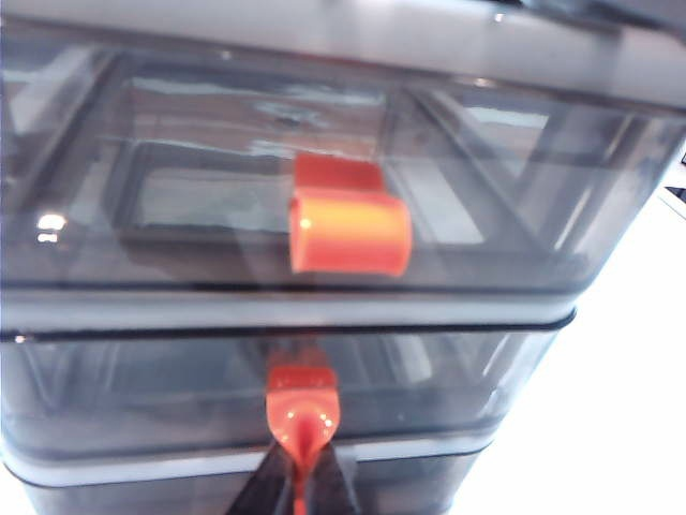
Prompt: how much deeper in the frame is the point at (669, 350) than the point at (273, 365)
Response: 177 mm.

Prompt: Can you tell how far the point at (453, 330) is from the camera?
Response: 112 mm.

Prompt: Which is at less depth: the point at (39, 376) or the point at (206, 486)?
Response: The point at (39, 376).

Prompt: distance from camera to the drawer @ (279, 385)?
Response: 104 mm.

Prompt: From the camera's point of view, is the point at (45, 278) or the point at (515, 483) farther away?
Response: The point at (515, 483).

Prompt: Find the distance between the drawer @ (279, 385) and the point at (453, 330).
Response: 41 mm.

